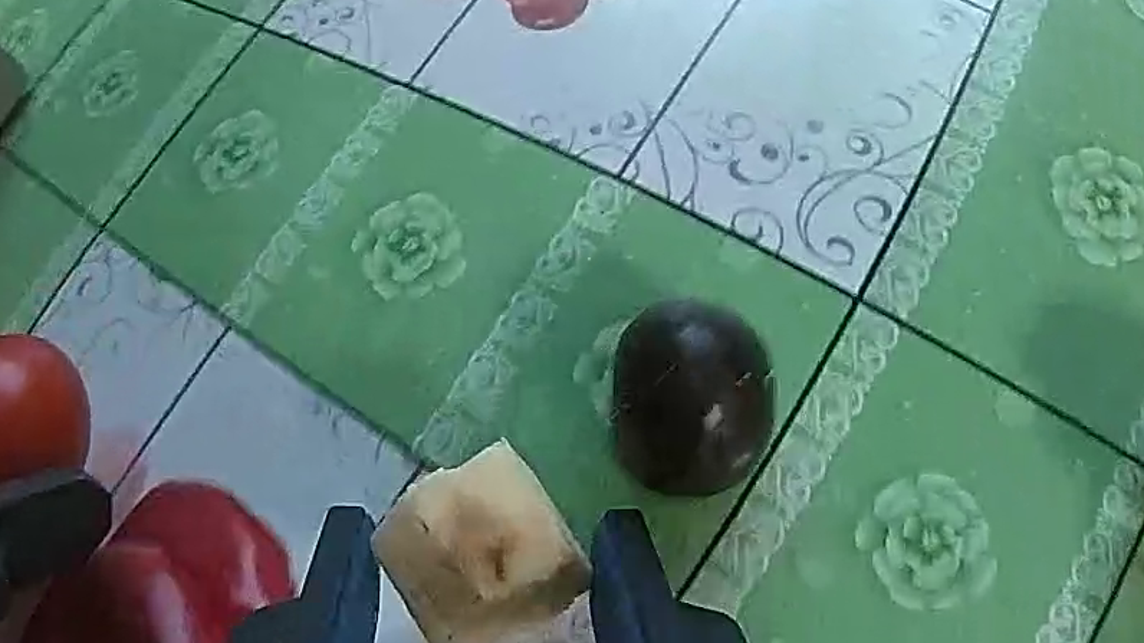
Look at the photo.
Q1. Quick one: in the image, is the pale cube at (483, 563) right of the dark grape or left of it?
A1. left

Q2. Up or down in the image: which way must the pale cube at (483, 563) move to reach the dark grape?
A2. up

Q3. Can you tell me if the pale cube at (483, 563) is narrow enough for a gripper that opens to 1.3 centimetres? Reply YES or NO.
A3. NO

